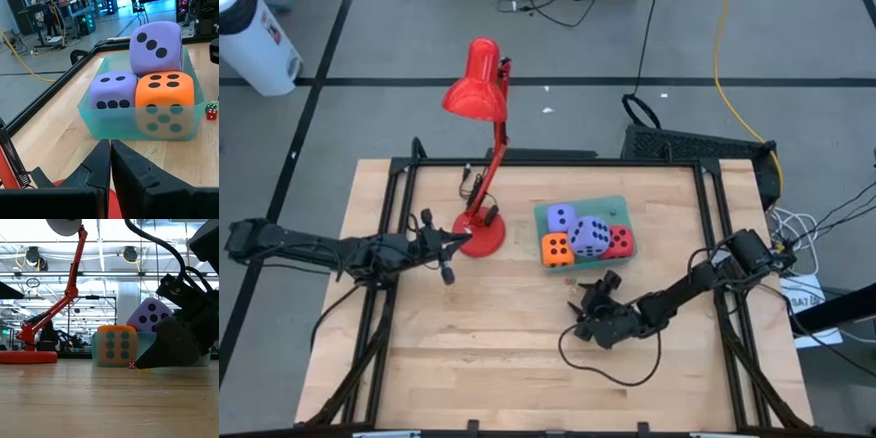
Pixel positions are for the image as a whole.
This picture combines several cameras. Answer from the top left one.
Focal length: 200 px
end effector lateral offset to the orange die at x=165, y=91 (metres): right: 0.091
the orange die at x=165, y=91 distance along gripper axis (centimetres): 16.6
